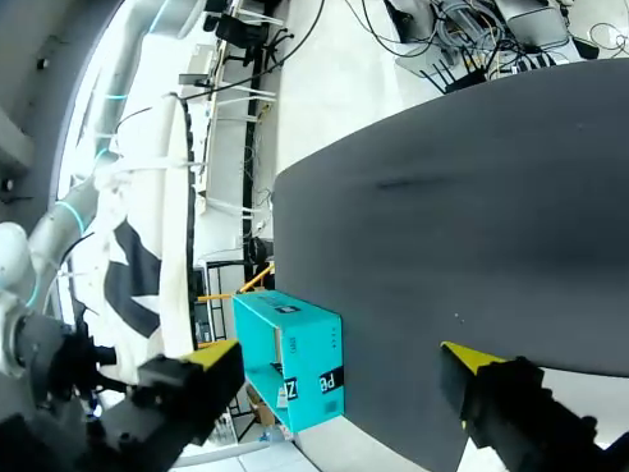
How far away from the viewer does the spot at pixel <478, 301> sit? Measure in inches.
12.7in
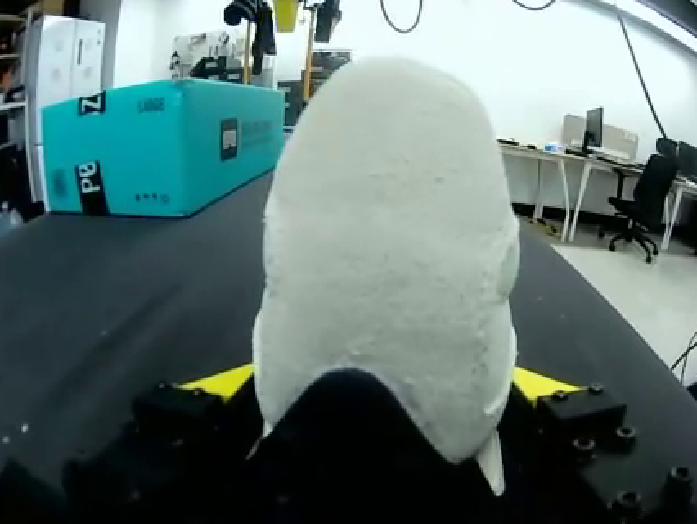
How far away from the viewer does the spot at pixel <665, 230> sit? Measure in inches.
98.7in
